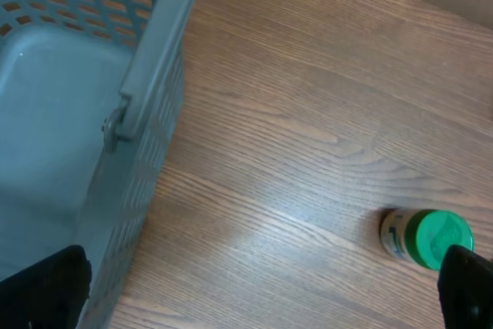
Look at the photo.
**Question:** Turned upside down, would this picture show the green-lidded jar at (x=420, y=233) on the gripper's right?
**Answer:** no

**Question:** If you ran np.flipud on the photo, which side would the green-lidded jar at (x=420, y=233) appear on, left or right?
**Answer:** right

